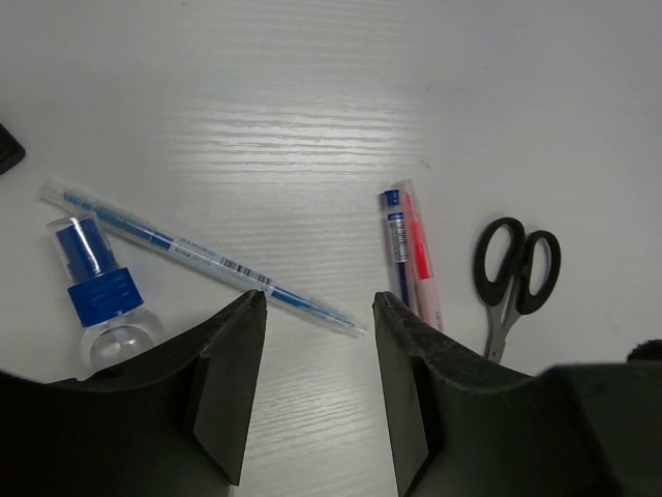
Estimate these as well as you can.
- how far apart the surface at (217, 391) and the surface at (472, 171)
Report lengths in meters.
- My estimate is 0.189m.
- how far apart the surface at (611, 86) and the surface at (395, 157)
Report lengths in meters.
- My estimate is 0.171m.
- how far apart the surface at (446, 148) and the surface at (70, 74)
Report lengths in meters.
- My estimate is 0.180m.
